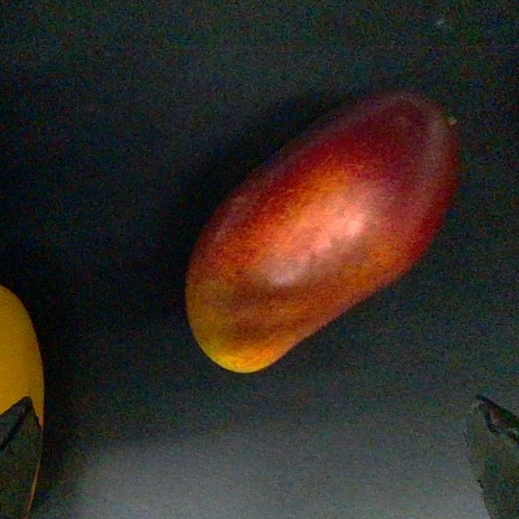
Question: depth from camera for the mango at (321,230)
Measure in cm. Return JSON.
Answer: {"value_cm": 16.0}

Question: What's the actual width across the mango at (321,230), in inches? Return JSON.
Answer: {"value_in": 2.3}

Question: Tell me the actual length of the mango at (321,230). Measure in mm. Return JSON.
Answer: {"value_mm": 109}

